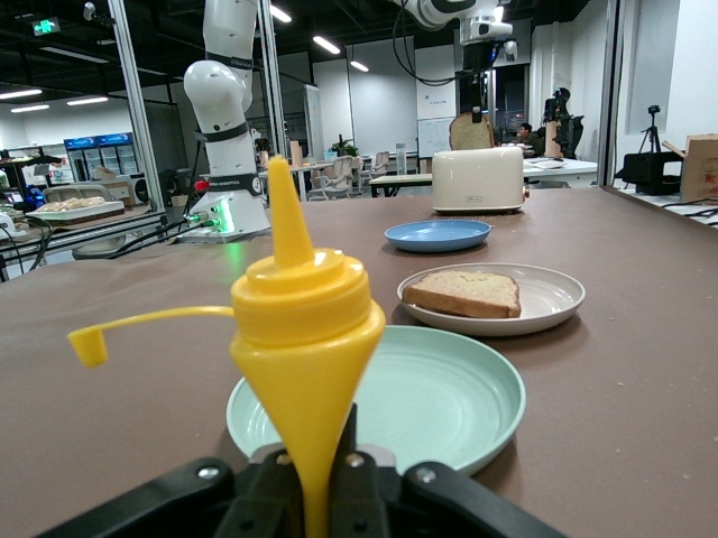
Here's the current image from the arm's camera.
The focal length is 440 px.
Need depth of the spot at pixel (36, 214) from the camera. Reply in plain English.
Maybe 168.0 centimetres.
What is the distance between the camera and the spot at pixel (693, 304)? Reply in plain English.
Estimated at 45.6 centimetres.
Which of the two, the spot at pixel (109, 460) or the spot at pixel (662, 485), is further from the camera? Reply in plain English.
The spot at pixel (109, 460) is farther.
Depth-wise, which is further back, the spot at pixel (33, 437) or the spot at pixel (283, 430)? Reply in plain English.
the spot at pixel (33, 437)
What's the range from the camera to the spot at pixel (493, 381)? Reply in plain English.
Looks like 31.4 centimetres.
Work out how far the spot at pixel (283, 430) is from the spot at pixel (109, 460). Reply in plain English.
It's about 23.6 centimetres.
